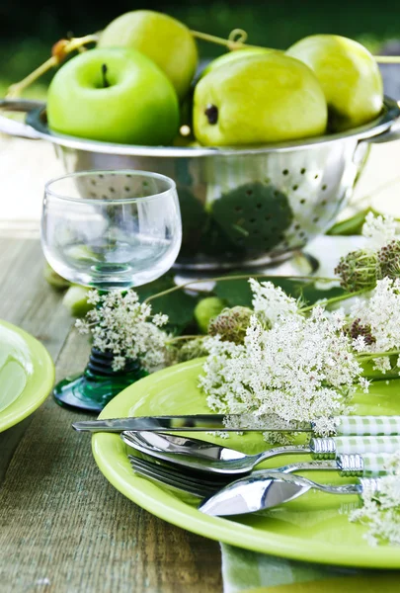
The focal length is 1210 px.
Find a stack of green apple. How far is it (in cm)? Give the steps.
Location: (222, 93)
Edge pixels: (50, 87), (382, 93)
Size in pixels = sqrt((382 - 50)^2 + (93 - 87)^2) = 332 px
Physical size ≈ 23.3 cm
Distance = focal length * physical size / size in pixels = 1210 * 23.3 / 332 = 84.9 cm
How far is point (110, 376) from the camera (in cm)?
72.2
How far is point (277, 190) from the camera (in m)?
0.84
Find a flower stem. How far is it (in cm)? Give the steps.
Location: (235, 278)
Edge pixels: (144, 299), (336, 278)
Size in pixels = sqrt((336 - 144)^2 + (299 - 278)^2) = 193 px
Physical size ≈ 12.9 cm
Distance = focal length * physical size / size in pixels = 1210 * 12.9 / 193 = 80.9 cm
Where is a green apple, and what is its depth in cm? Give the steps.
Location: (259, 102)
Edge pixels: (194, 110), (323, 95)
Size in pixels = sqrt((323 - 194)^2 + (110 - 95)^2) = 130 px
Physical size ≈ 8.9 cm
Distance = focal length * physical size / size in pixels = 1210 * 8.9 / 130 = 82.8 cm
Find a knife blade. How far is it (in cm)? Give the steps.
Location: (193, 424)
Edge pixels: (72, 424), (311, 424)
Size in pixels = 311 - 72 = 239 px
Physical size ≈ 12.5 cm
Distance = focal length * physical size / size in pixels = 1210 * 12.5 / 239 = 63.3 cm
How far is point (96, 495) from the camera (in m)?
0.62
